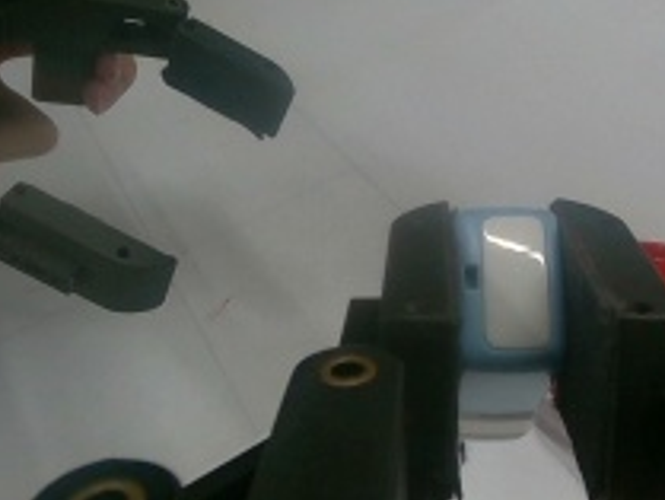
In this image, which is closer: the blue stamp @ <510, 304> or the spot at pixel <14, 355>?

blue stamp @ <510, 304>

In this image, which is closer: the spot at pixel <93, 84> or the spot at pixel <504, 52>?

spot at pixel <93, 84>

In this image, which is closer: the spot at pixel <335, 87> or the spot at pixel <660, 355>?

spot at pixel <660, 355>

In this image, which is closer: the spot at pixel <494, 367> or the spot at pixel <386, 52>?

spot at pixel <494, 367>

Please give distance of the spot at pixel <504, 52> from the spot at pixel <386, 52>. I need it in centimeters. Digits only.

6.6

